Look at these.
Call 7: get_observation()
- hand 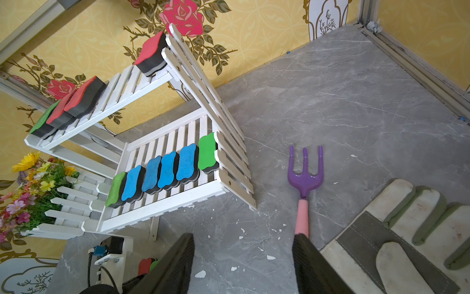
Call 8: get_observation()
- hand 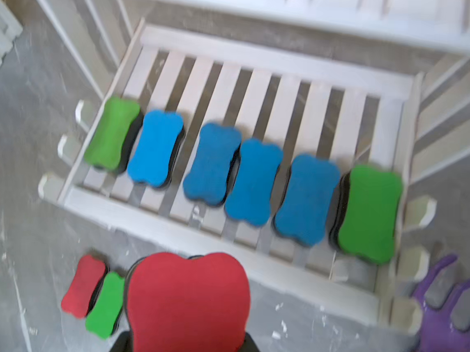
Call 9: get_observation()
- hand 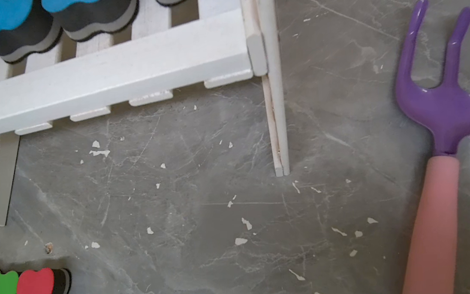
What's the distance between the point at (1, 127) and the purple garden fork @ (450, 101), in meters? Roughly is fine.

0.28 m

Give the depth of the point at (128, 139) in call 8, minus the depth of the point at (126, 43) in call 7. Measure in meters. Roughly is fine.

-0.30 m

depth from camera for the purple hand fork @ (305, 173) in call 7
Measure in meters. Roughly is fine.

0.36 m

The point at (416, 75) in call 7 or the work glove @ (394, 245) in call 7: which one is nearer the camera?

the work glove @ (394, 245) in call 7

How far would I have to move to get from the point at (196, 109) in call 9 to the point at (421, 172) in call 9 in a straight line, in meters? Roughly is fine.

0.19 m

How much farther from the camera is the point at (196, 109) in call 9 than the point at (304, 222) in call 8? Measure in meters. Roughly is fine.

0.04 m

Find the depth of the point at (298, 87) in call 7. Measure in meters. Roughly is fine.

0.49 m

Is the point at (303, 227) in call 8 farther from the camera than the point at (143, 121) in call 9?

nope

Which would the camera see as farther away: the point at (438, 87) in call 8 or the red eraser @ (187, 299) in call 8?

the point at (438, 87) in call 8

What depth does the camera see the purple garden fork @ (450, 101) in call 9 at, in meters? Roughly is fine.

0.23 m

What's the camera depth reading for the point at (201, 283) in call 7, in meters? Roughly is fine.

0.33 m

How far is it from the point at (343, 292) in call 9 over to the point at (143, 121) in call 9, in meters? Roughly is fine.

0.22 m

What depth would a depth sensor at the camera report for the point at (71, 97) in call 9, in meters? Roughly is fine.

0.12 m

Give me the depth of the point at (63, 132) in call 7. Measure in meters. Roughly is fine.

0.27 m

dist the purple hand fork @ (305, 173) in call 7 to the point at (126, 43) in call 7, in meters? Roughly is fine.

0.68 m

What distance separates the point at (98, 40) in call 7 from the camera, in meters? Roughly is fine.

0.54 m

